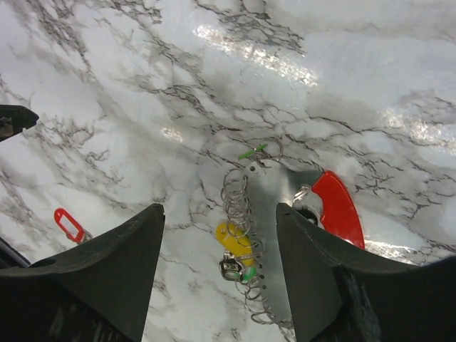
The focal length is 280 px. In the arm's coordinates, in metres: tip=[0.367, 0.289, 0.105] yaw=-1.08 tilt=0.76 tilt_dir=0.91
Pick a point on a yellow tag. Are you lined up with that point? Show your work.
Yellow tag: pixel (233, 244)
Where the gripper would land if lowered vertically: (261, 177)
Error right in the picture ≈ -0.025 m
Error up in the picture ≈ -0.062 m
Picture right, in the arm's axes = (cos(yaw), sin(yaw)) = (cos(-1.08), sin(-1.08)) = (0.471, -0.882)
Picture up, in the arm's axes = (-sin(yaw), cos(yaw)) = (0.882, 0.471)
Move = error right × picture right + error up × picture up = -0.025 × (0.471, -0.882) + (-0.062) × (0.882, 0.471) = (-0.066, -0.007) m
Target = tip + move = (0.367, 0.289) + (-0.066, -0.007) = (0.301, 0.282) m
Length of the move = √((-0.066)² + (-0.007)²) = 0.066 m
Lined up (within 0.02 m)? 0.066 ≥ 0.02, so no
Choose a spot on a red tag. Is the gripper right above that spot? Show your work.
Red tag: pixel (75, 233)
Where the gripper would land if lowered vertically: (261, 177)
Error right in the picture ≈ -0.227 m
Error up in the picture ≈ -0.083 m
Picture right, in the arm's axes = (cos(yaw), sin(yaw)) = (cos(-1.08), sin(-1.08)) = (0.471, -0.882)
Picture up, in the arm's axes = (-sin(yaw), cos(yaw)) = (0.882, 0.471)
Move = error right × picture right + error up × picture up = -0.227 × (0.471, -0.882) + (-0.083) × (0.882, 0.471) = (-0.180, 0.161) m
Target = tip + move = (0.367, 0.289) + (-0.180, 0.161) = (0.187, 0.450) m
Length of the move = √((-0.180)² + 0.161²) = 0.241 m
Lined up (within 0.02 m)? 0.241 ≥ 0.02, so no
